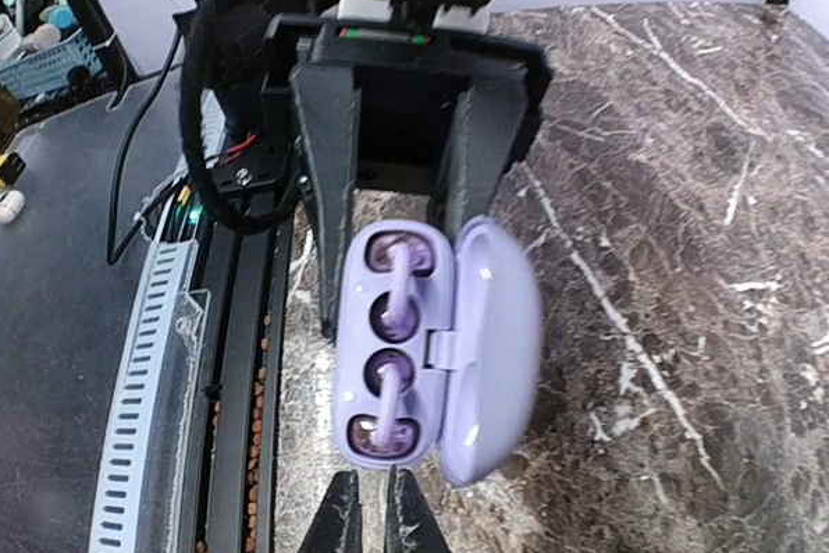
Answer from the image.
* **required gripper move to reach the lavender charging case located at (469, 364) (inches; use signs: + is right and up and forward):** (0.8, 0.9, 0.7)
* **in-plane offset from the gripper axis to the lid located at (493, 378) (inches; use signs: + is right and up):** (1.0, 0.9)
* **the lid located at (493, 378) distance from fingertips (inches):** 1.4
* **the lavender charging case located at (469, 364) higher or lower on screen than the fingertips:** higher
